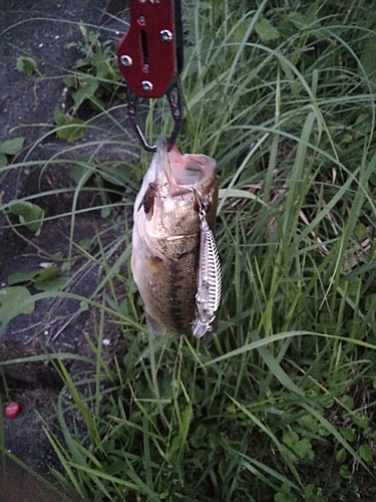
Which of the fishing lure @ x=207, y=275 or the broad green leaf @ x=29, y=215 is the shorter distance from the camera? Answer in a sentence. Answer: In the depth comparison of the fishing lure @ x=207, y=275 and the broad green leaf @ x=29, y=215, the closer one is the fishing lure.
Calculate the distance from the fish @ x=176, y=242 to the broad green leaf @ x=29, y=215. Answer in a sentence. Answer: Measured in 3D, the distance from the fish @ x=176, y=242 to the broad green leaf @ x=29, y=215 is 45.7 cm.
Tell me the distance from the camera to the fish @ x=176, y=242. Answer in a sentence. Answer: In camera coordinates, the fish @ x=176, y=242 has a depth of 61.5 cm.
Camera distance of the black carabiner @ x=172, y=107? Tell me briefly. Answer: The depth of the black carabiner @ x=172, y=107 is 56.9 cm.
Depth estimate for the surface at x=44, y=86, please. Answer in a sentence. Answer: The camera sees the surface at x=44, y=86 at a depth of 115.4 cm.
